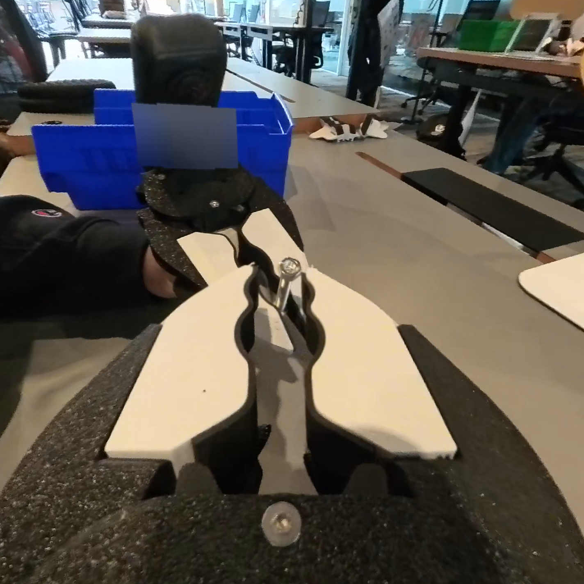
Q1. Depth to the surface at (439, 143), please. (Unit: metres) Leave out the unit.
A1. 2.374

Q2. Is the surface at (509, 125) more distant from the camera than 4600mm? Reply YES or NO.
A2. NO

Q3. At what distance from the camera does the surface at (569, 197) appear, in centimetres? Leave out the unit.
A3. 218.0

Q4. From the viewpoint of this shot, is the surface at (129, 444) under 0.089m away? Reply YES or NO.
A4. YES

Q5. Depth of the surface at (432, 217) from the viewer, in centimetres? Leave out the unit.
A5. 44.3

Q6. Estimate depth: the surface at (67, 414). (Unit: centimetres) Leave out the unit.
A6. 6.7

